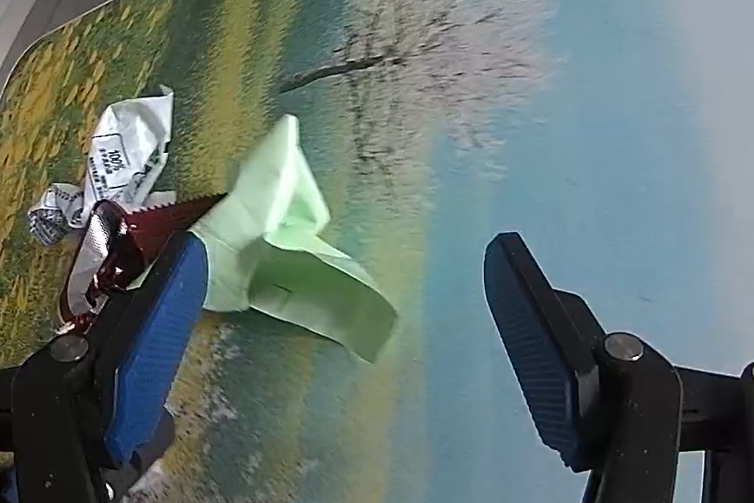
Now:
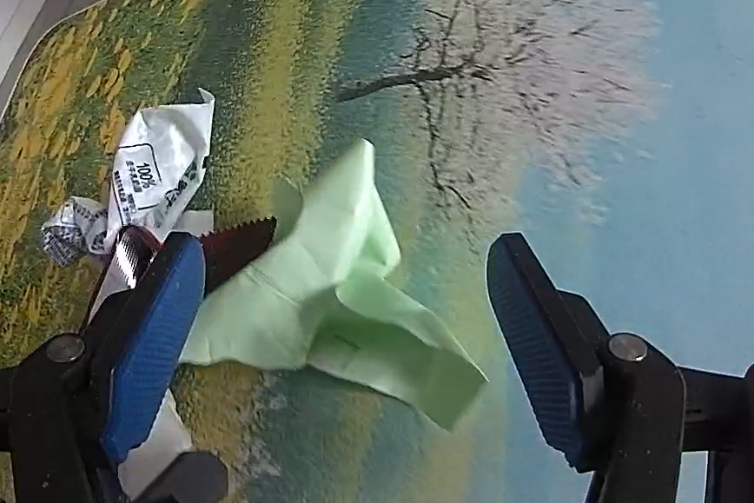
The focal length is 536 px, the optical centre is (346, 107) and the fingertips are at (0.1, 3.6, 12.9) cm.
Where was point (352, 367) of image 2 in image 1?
[287, 310]
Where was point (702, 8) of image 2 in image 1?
out of view
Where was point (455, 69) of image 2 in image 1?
[378, 59]
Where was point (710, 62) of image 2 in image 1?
[603, 38]
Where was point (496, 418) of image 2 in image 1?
[414, 352]
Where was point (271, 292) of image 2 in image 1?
[214, 241]
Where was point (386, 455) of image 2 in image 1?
[324, 391]
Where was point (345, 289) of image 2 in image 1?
[273, 235]
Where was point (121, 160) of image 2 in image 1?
[95, 148]
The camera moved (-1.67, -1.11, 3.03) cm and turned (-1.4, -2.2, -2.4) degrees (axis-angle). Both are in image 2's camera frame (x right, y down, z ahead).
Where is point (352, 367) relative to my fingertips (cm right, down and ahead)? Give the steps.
Same point in image 1: (287, 310)
Lens distortion: too large to triangulate
Estimated depth ~ 13.6 cm
Right of the camera ~ 0.1 cm
Down from the camera ~ 7.2 cm
From the fingertips = (right, down, depth) - fingertips = (0.1, 7.2, 13.6) - (0.1, 3.6, 12.9) = (0.0, 3.6, 0.7) cm
If I closed now, would that point be between the fingertips? no
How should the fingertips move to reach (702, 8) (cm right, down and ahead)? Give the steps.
Same point in image 1: out of view, so can't triangulate
Estimated depth ~ 15.4 cm
Right of the camera ~ 12.4 cm
Down from the camera ~ -3.4 cm
From the fingertips = (right, down, depth) - fingertips = (12.4, -3.4, 15.4) - (0.1, 3.6, 12.9) = (12.3, -7.0, 2.5) cm
If I closed now, would that point be between the fingertips? no
